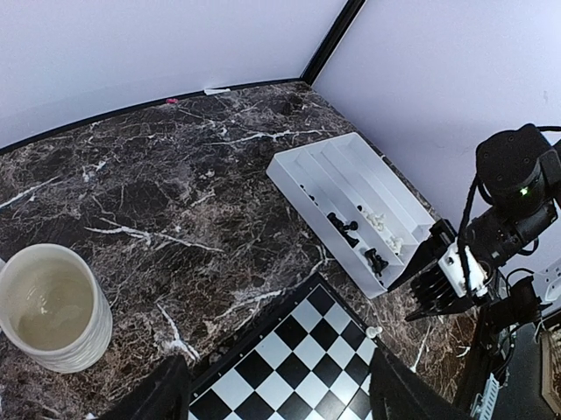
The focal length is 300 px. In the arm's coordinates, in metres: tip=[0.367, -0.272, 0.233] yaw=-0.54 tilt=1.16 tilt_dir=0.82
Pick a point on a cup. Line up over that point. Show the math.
Cup: pixel (55, 312)
Spot straight below the gripper: (185, 398)
Error right in the picture ≈ -0.142 m
Error up in the picture ≈ 0.054 m
Picture right, in the arm's axes = (cos(yaw), sin(yaw)) = (cos(-0.54), sin(-0.54)) = (0.858, -0.514)
Picture up, in the arm's axes = (-sin(yaw), cos(yaw)) = (0.514, 0.858)
Move = error right × picture right + error up × picture up = -0.142 × (0.858, -0.514) + 0.054 × (0.514, 0.858) = (-0.094, 0.119) m
New position = tip + move = (0.367, -0.272) + (-0.094, 0.119) = (0.273, -0.153) m
Length of the move = √((-0.094)² + 0.119²) = 0.152 m
Lined up already (within 0.02 m)? 0.152 ≥ 0.02, so no
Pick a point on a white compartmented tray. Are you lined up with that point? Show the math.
White compartmented tray: pixel (312, 171)
Spot straight below the gripper: (185, 398)
Error right in the picture ≈ 0.160 m
Error up in the picture ≈ 0.364 m
Picture right, in the arm's axes = (cos(yaw), sin(yaw)) = (cos(-0.54), sin(-0.54)) = (0.858, -0.514)
Picture up, in the arm's axes = (-sin(yaw), cos(yaw)) = (0.514, 0.858)
Move = error right × picture right + error up × picture up = 0.160 × (0.858, -0.514) + 0.364 × (0.514, 0.858) = (0.324, 0.230) m
New position = tip + move = (0.367, -0.272) + (0.324, 0.230) = (0.691, -0.042) m
Length of the move = √(0.324² + 0.230²) = 0.397 m
Lined up (within 0.02 m)? 0.397 ≥ 0.02, so no
